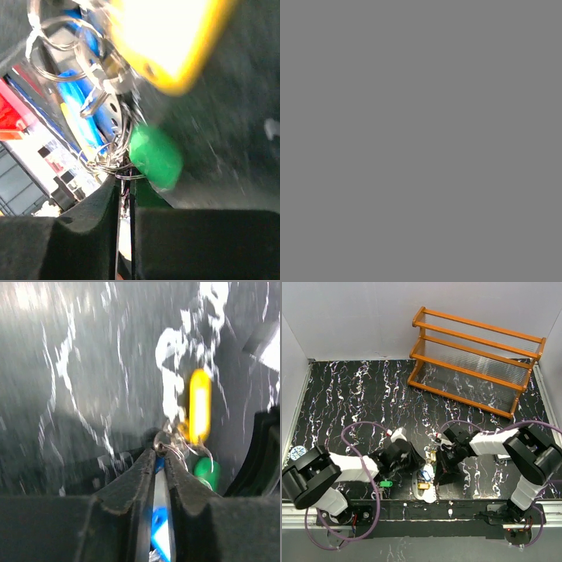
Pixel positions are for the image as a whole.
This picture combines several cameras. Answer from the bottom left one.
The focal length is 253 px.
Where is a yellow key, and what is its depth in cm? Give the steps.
Pixel: (199, 405)
Endpoints: (197, 443), (199, 368)
Apparent span = √((199 - 197)² + (443 - 368)²) = 75 px
Real span ≈ 4.9 cm
Distance from the camera = focal length · real span / apparent span = 253 · 4.9 / 75 = 16.5 cm
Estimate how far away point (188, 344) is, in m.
0.15
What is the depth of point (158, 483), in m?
0.16
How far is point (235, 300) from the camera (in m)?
0.17
